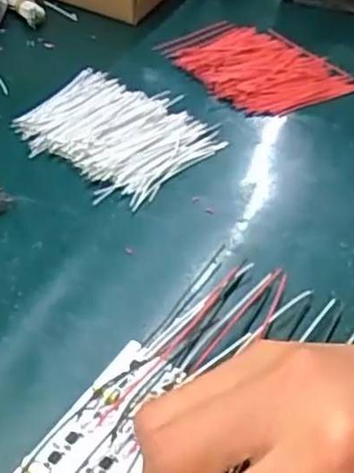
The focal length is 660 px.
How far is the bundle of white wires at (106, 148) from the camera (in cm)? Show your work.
Endpoints: (12, 121), (227, 145)
True size ~ 14.2 cm
Size in the image = sqrt((227 - 12)**2 + (145 - 121)**2) = 216 px
Depth = focal length * true size / size in the image = 660 * 14.2 / 216 = 43.4 cm
